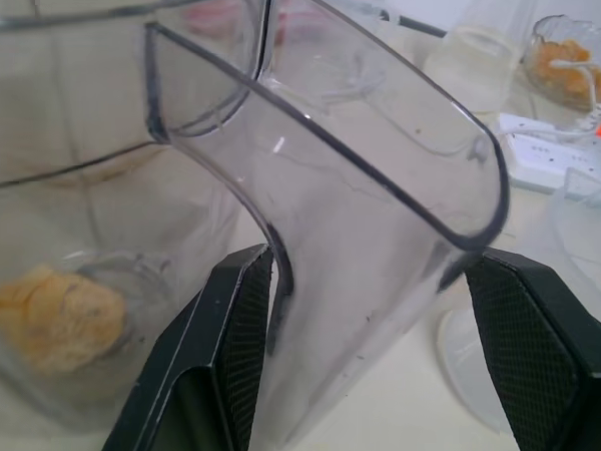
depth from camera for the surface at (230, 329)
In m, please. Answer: 0.064 m from the camera.
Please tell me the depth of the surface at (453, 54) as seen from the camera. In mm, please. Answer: 431 mm or so.
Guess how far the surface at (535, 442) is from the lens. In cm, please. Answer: 6.6 cm, roughly.
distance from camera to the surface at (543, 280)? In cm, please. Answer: That's 7.2 cm.
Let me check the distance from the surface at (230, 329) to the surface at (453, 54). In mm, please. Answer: 457 mm
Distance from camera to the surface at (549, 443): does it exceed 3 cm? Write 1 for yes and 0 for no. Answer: 1
